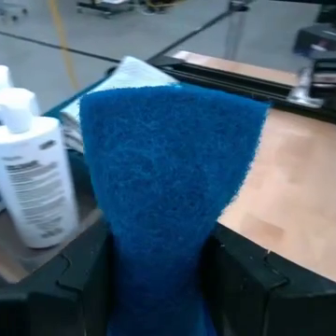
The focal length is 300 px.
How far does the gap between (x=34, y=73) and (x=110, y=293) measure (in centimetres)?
293.9

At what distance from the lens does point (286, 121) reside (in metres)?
0.572

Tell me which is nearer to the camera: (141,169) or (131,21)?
(141,169)

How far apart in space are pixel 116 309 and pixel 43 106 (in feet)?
7.758

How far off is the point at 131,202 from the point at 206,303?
1.59 inches

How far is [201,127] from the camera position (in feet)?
0.252

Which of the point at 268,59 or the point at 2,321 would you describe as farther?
the point at 268,59

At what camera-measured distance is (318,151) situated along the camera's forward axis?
1.675 feet

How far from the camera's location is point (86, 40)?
3.291 m

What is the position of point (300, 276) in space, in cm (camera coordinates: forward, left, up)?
(6.6, -2.7, -2.2)

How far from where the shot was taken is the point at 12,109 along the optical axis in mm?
227

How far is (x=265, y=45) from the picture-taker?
10.608 ft

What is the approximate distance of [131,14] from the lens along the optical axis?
409.8 cm

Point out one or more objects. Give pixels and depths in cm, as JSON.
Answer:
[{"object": "dark-blue sponge", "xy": [172, 177], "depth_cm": 7.9}]

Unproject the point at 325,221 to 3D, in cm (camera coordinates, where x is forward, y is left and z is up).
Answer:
(40.0, -19.0, -6.6)

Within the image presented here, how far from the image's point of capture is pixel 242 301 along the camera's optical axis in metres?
0.072

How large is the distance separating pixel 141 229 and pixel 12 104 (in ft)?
0.647
